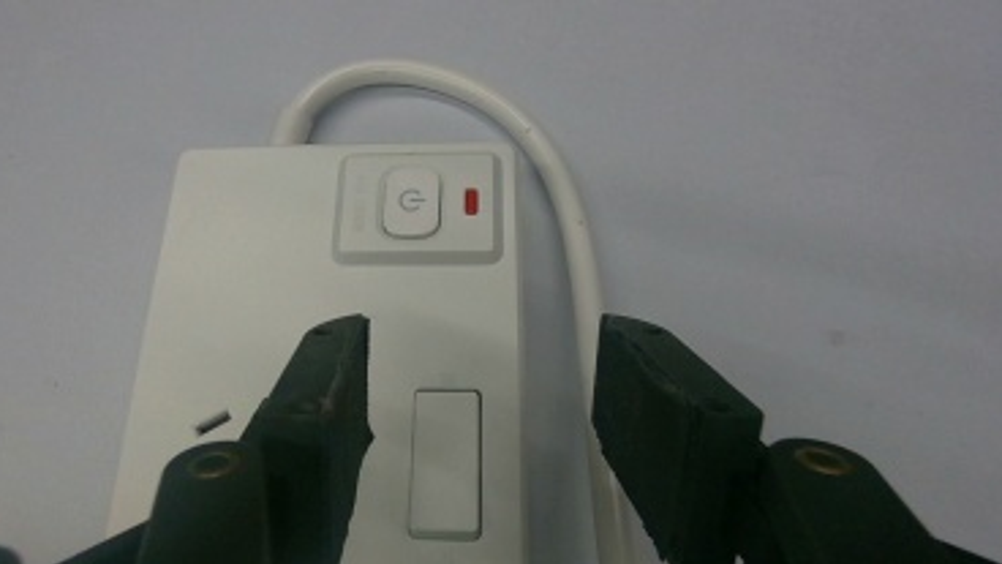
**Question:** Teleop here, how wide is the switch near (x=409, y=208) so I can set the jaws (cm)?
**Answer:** Close to 1.3 cm.

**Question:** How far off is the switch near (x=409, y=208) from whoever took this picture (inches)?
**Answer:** I'd say 5.4 in.

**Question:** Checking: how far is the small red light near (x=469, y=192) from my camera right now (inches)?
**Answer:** That's 5.4 in.

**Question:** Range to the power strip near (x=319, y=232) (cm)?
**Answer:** The camera is 13.9 cm from the power strip near (x=319, y=232).

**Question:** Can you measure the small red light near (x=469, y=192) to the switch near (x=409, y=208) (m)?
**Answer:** My estimate is 0.014 m.

